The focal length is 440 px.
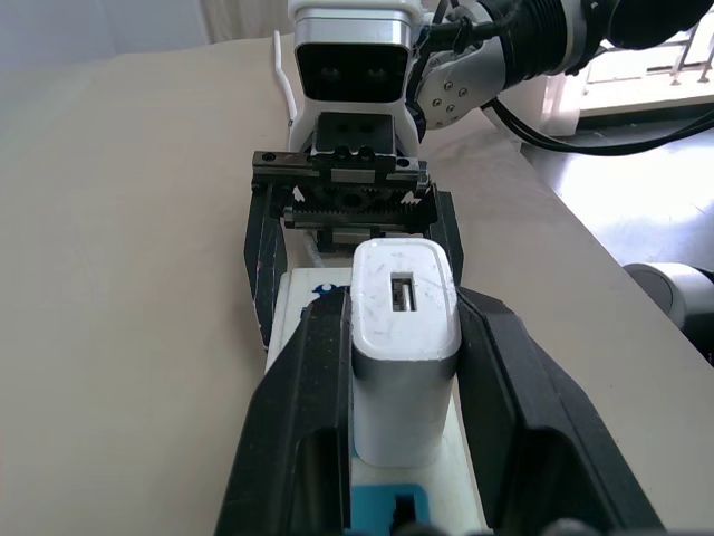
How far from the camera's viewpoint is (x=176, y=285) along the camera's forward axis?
0.702 feet

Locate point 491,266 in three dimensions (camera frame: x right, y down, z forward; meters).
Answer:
(0.066, -0.001, 0.215)

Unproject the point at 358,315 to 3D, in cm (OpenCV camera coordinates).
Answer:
(0.0, 0.9, 8.9)

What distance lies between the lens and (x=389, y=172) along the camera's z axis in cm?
17.9

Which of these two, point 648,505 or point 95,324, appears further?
point 95,324

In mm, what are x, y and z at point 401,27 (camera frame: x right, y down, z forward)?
(15, -80, 145)

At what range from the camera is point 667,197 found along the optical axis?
1.34 metres

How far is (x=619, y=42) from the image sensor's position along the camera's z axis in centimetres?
25.7

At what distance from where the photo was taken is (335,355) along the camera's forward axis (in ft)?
0.24

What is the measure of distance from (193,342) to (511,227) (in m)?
0.17

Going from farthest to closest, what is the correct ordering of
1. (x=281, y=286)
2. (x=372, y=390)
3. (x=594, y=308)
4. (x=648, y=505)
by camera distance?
(x=594, y=308)
(x=281, y=286)
(x=372, y=390)
(x=648, y=505)

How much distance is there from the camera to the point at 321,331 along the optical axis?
7.9 cm

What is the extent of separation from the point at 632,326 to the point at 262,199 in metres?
0.16

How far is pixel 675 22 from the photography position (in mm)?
252

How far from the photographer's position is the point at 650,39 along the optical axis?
0.26 m

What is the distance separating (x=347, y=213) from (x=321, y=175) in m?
0.02

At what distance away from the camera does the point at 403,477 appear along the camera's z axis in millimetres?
102

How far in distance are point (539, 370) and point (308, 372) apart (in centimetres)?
3.6

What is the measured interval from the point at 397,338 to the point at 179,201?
0.746 feet

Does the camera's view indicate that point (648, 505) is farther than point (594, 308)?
No

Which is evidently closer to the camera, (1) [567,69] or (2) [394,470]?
(2) [394,470]

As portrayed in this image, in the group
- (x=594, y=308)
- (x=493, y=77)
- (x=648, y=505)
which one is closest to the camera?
(x=648, y=505)

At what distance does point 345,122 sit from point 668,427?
0.540 feet
